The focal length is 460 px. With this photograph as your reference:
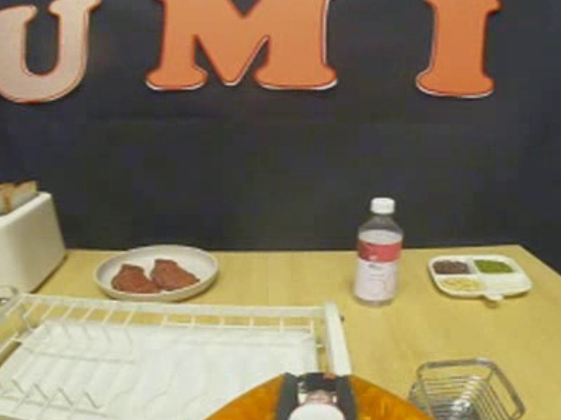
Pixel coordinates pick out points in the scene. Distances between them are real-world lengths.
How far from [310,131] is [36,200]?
1.643 ft

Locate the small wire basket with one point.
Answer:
[466, 402]

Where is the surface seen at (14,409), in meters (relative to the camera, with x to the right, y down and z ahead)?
(-0.284, 0.238, 0.391)

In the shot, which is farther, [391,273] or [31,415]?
[391,273]

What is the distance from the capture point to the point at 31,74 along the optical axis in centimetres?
78.3

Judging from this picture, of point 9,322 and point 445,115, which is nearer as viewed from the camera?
point 9,322

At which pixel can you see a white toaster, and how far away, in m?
(4, 243), 0.603 m

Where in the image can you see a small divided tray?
(479, 274)

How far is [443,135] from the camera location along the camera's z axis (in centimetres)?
82.6

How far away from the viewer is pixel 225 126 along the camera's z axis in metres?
0.827

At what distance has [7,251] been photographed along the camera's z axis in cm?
61.0

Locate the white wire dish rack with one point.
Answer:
[121,366]

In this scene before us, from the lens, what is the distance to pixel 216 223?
2.955 ft

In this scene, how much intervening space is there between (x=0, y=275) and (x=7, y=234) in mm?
74

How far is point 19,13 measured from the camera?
2.400 feet

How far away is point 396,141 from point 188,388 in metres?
0.609

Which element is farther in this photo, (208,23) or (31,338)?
(208,23)

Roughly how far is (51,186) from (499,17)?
0.952m

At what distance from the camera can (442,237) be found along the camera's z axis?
907 millimetres

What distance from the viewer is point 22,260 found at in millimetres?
651

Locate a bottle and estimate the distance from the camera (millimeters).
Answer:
[378, 251], 610 millimeters

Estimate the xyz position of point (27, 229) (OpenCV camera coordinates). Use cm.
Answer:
(-40.7, 3.3, 67.2)
